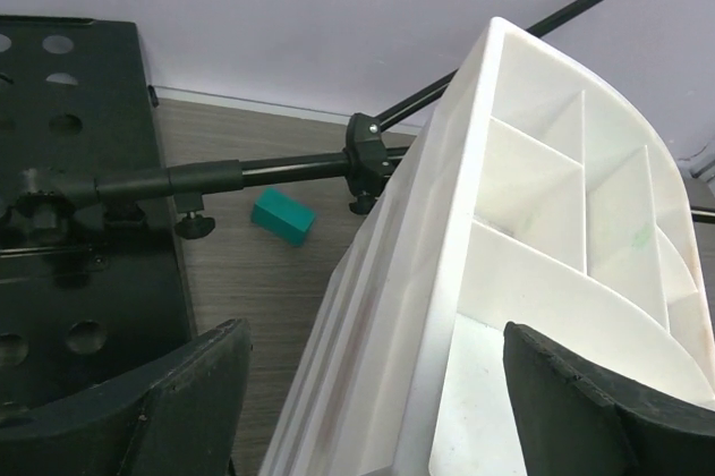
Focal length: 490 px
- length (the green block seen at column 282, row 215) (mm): 52
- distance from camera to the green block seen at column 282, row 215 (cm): 42.5
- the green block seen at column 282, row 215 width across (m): 0.035
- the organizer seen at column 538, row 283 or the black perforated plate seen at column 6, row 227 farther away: black perforated plate
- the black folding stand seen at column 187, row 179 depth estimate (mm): 325
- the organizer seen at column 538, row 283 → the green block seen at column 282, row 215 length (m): 0.282
